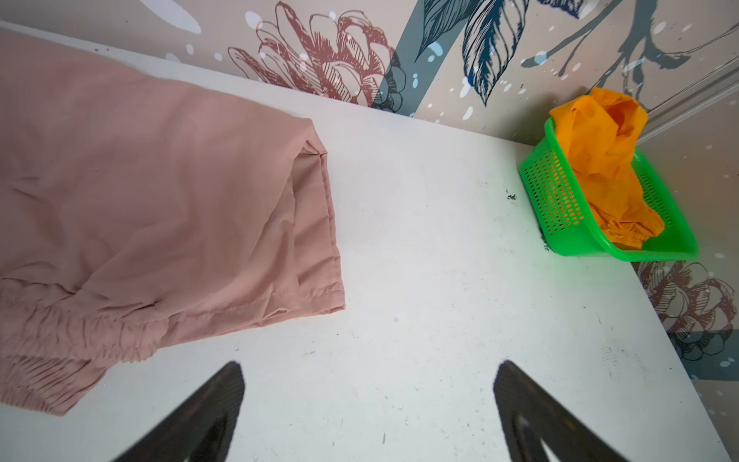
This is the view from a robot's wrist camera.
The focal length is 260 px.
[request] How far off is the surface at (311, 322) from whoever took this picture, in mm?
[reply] about 271 mm
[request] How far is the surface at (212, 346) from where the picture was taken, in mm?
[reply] about 230 mm
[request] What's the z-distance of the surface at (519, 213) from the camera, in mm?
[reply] about 490 mm
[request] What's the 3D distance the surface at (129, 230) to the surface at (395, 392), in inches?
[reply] about 11.0 in
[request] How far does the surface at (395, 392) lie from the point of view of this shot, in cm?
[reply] about 27.6 cm
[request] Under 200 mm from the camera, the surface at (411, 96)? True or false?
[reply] false
